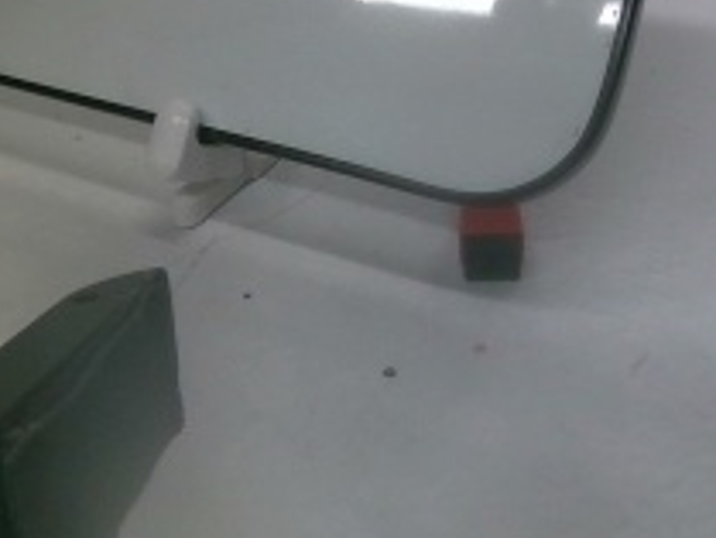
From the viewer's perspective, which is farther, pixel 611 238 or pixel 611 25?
pixel 611 238

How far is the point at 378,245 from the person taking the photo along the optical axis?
8.13 inches

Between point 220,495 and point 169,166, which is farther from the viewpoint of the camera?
point 169,166

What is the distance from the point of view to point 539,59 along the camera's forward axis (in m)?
0.163

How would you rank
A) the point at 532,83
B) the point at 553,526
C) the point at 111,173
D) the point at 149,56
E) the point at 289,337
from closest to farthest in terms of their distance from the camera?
the point at 553,526
the point at 532,83
the point at 289,337
the point at 149,56
the point at 111,173

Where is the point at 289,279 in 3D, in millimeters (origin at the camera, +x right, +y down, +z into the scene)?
(-17, 3, 201)

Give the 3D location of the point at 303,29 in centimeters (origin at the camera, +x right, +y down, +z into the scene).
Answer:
(-1.3, -6.1, 19.0)

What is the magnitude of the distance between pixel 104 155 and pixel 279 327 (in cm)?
10.2

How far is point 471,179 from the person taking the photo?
17.2cm

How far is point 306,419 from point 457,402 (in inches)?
1.33

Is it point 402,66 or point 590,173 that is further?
point 590,173

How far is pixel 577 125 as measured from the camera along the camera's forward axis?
0.524 ft

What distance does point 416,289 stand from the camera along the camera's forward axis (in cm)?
19.3

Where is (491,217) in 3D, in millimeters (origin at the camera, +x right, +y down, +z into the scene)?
(34, -13, 184)

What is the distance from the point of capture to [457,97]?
172mm

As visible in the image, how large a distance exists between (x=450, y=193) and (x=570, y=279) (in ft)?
0.136

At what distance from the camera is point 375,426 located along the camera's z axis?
6.51 inches

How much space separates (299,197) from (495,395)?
0.299 feet

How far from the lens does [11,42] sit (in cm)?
23.7

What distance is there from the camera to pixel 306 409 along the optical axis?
0.560 feet

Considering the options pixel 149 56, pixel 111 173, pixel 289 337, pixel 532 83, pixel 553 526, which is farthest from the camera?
pixel 111 173

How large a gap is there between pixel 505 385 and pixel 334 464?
0.042m

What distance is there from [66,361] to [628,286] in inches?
5.76
